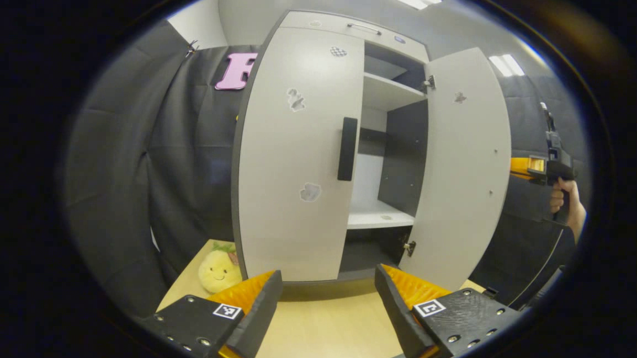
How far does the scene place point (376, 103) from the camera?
57.6 cm

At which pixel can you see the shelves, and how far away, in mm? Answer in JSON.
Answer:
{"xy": [379, 219], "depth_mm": 497}

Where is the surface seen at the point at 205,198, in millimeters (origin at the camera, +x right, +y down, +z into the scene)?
(-625, 120, 823)

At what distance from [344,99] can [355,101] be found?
0.027 m

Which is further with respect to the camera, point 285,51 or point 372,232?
point 372,232

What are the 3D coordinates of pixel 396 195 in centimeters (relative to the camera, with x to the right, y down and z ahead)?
(28.7, 6.9, 60.2)

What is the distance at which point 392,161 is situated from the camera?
627mm

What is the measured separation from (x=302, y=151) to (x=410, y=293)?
0.348m

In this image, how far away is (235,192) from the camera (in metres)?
0.364

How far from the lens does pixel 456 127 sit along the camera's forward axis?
1.069 ft

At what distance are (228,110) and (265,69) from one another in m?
0.622

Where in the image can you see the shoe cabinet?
(354,33)

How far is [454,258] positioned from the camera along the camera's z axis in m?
0.307

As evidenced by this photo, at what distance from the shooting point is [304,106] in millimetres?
360

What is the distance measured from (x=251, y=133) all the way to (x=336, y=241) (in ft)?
1.210

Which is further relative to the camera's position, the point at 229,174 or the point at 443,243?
the point at 229,174

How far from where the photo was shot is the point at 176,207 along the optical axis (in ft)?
2.442

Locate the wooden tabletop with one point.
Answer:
(321, 335)

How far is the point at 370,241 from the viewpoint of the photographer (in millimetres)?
757
